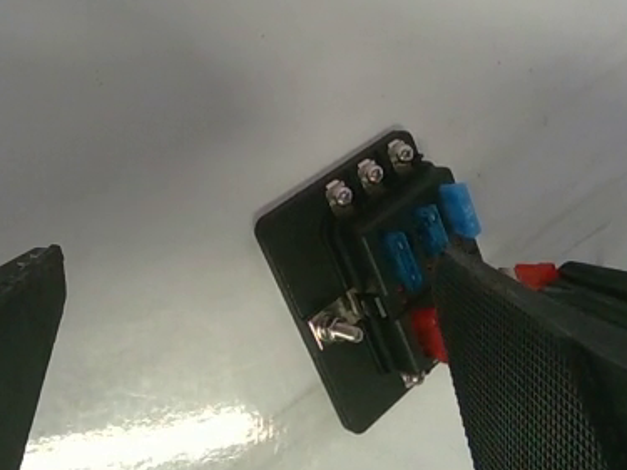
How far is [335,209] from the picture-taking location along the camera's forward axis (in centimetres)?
21.9

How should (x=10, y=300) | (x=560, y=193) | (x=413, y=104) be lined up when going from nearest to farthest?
(x=10, y=300) < (x=413, y=104) < (x=560, y=193)

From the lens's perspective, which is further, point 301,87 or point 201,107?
point 301,87

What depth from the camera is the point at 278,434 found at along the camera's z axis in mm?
220

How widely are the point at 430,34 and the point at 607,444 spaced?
0.613 feet

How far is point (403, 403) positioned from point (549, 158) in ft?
0.406

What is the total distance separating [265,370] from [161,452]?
41mm

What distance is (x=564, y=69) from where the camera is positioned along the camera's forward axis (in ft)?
0.960

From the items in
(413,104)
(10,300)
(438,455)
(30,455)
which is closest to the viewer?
(10,300)

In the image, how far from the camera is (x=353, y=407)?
0.233 metres

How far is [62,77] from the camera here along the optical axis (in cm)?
16.7

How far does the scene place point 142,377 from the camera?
190mm

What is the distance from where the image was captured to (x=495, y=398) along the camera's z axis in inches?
4.81

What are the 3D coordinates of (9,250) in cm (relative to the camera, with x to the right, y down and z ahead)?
(-7.9, 0.4, 16.4)

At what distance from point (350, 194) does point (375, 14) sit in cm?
6.6

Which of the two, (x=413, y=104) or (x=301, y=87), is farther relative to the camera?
(x=413, y=104)

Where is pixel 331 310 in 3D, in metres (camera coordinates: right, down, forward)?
(0.006, 0.025, 0.222)

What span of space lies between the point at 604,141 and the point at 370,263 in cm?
16.5

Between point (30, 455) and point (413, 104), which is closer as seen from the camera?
point (30, 455)

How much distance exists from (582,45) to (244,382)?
0.213 metres

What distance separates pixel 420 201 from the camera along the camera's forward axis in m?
0.220

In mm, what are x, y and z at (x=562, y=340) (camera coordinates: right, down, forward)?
(35, 15, 98)

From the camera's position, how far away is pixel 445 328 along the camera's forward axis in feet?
0.493
